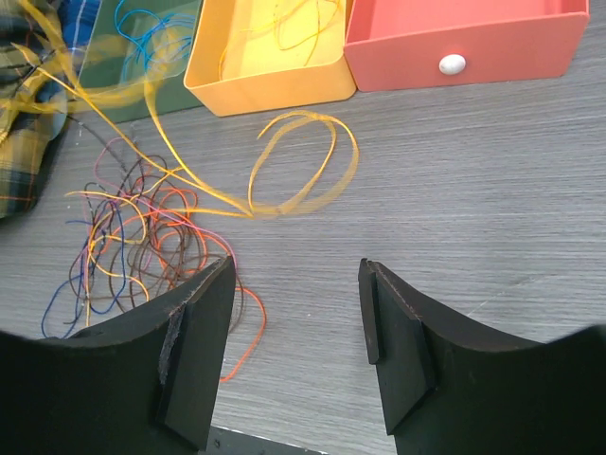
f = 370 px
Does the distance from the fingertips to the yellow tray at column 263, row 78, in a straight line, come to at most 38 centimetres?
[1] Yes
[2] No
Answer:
1
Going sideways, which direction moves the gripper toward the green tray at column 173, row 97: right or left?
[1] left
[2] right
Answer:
1
